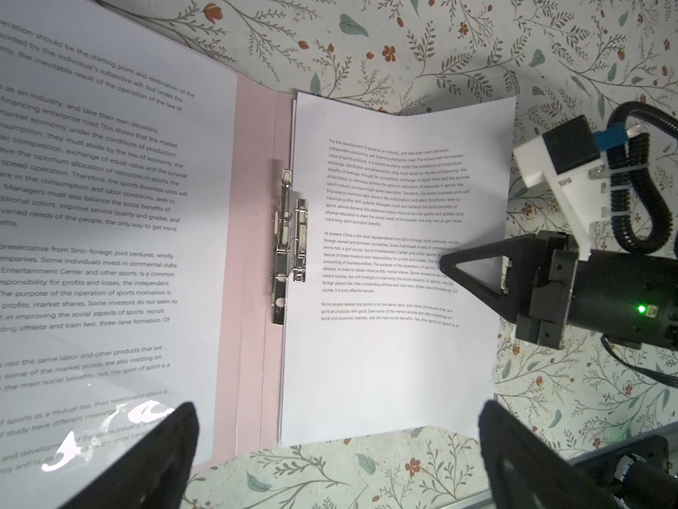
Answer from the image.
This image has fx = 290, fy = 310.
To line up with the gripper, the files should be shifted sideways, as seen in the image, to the left.
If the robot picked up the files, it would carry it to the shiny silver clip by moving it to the left in the frame.
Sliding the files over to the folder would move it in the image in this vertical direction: up.
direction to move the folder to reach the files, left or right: right
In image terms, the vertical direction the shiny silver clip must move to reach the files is down.
